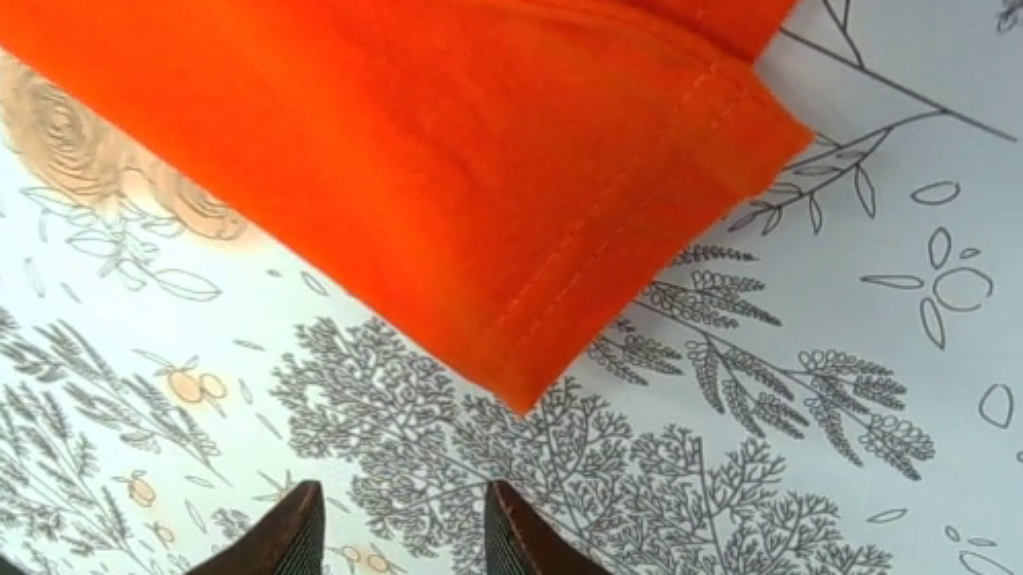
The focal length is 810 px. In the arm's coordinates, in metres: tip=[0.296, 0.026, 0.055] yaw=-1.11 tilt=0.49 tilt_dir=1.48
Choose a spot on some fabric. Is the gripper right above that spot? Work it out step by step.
Fabric: at (483, 101)
Going straight down, the gripper lands at: (479, 381)
Gap right in the picture ≈ -0.003 m
Gap up in the picture ≈ 0.059 m
Picture right, in the arm's axes = (cos(yaw), sin(yaw)) = (cos(-1.11), sin(-1.11)) = (0.445, -0.896)
Picture up, in the arm's axes = (-sin(yaw), cos(yaw)) = (0.896, 0.445)
Move = gap right × picture right + gap up × picture up = -0.003 × (0.445, -0.896) + 0.059 × (0.896, 0.445) = (0.052, 0.029) m
New position = tip + move = (0.296, 0.026) + (0.052, 0.029) = (0.348, 0.055) m
Length of the move = √(0.052² + 0.029²) = 0.060 m
Lined up (within 0.02 m)? 0.060 ≥ 0.02, so no
